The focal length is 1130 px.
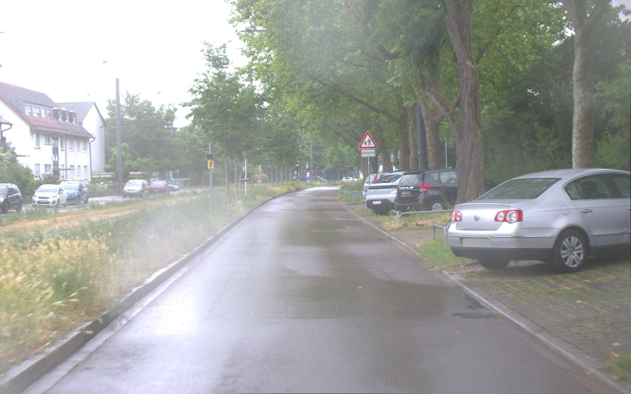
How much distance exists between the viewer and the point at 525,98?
4363 centimetres

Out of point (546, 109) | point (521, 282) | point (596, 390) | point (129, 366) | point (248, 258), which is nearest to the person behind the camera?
point (596, 390)

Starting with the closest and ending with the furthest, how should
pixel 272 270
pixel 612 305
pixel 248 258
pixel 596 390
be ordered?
pixel 596 390, pixel 612 305, pixel 272 270, pixel 248 258

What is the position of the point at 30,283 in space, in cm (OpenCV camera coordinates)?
(-266, 84, 1057)

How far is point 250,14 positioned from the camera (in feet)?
150

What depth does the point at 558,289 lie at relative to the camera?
14.5m

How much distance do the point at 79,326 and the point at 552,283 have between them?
745 cm

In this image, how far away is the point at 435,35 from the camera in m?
33.7

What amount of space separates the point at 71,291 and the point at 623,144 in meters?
24.8

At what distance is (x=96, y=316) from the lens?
36.9 feet

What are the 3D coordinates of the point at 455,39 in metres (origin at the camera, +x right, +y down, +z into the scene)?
(4.22, -4.55, 33.57)

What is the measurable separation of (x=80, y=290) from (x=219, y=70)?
37.4m

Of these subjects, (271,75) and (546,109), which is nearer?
(546,109)

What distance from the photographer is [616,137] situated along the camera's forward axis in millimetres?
38054

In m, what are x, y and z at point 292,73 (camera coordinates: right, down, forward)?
(-1.04, -5.97, 56.58)

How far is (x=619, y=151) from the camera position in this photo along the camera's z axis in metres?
32.9

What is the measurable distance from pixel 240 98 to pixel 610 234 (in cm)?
3306

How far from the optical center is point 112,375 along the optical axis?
8.62 metres

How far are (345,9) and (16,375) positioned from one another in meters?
34.7

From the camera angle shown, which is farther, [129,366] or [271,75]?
[271,75]

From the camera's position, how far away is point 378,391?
813cm

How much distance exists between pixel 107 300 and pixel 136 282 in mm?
2048

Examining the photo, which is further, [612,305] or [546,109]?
[546,109]
